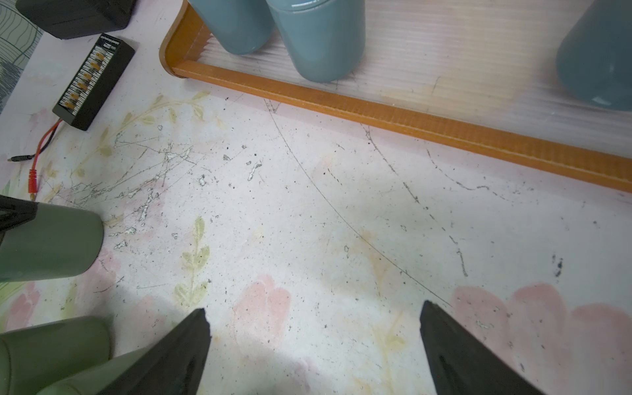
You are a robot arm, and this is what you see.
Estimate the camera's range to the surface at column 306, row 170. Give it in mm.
The surface at column 306, row 170 sits about 224 millimeters away.
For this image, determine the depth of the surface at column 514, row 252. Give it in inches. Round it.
That's 6 inches.
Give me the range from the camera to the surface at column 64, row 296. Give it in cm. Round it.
Around 27 centimeters.
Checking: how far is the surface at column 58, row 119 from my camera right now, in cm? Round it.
That's 37 centimeters.
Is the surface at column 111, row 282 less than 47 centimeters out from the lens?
yes
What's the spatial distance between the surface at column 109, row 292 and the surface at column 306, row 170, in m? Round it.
Roughly 0.27 meters.
